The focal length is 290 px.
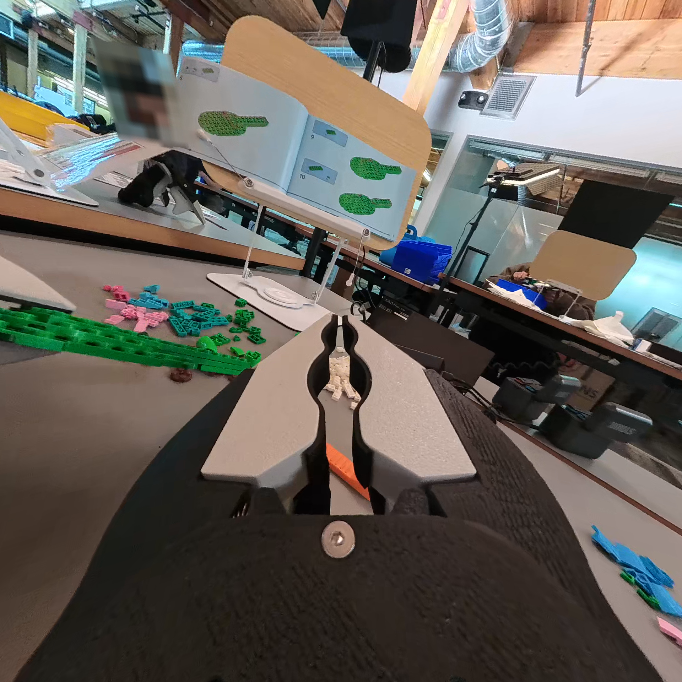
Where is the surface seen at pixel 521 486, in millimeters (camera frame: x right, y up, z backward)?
(39, -31, -62)

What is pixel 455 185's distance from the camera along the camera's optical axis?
3.701 m

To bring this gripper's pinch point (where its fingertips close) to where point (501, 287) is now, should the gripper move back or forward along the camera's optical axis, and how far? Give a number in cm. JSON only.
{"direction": "forward", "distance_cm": 169.9}

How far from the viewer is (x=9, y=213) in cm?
36.2

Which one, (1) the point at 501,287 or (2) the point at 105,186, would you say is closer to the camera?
(2) the point at 105,186

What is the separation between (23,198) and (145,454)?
427 millimetres

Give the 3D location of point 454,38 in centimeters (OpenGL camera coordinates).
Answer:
(97.1, 257.7, -244.0)

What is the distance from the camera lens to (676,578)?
246 mm

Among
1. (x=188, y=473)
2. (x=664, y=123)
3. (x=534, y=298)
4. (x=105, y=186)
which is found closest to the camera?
(x=188, y=473)

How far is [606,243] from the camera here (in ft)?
4.021

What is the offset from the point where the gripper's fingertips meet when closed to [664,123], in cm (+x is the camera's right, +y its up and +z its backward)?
(290.0, 193.9, -241.5)

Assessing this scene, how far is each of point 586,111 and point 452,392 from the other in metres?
4.327

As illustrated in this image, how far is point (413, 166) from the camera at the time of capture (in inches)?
19.43

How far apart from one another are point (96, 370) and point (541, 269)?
169.8cm

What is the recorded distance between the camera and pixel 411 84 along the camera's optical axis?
2521mm

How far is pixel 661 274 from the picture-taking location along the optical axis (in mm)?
2759

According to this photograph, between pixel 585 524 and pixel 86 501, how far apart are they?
0.385 m

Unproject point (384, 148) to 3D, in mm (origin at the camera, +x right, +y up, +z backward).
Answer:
(72, 318, -472)

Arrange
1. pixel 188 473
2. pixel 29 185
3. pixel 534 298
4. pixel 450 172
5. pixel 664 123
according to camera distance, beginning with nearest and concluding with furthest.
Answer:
pixel 188 473
pixel 29 185
pixel 534 298
pixel 664 123
pixel 450 172

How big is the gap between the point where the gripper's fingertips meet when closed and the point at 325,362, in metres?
0.052

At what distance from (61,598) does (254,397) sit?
113 mm

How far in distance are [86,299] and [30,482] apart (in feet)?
0.733

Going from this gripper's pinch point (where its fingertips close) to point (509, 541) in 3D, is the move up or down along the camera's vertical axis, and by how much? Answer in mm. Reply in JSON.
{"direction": "down", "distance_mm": 51}

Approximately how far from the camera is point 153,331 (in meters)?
0.285

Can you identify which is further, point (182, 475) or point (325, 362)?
point (325, 362)

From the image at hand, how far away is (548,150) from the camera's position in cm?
304.9

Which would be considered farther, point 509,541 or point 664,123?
point 664,123
